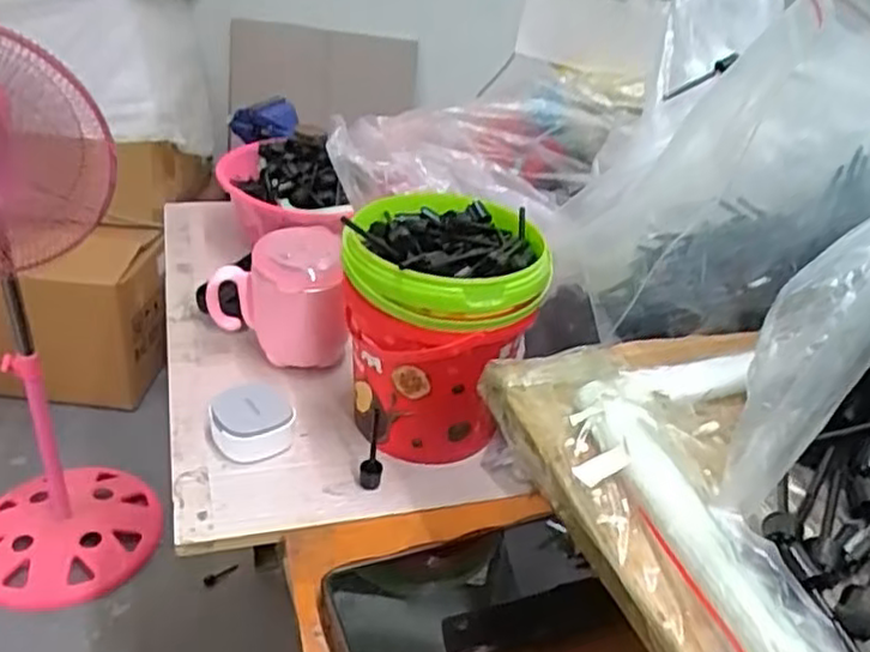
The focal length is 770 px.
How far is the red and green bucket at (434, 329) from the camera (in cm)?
53.8
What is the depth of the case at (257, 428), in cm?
54.1
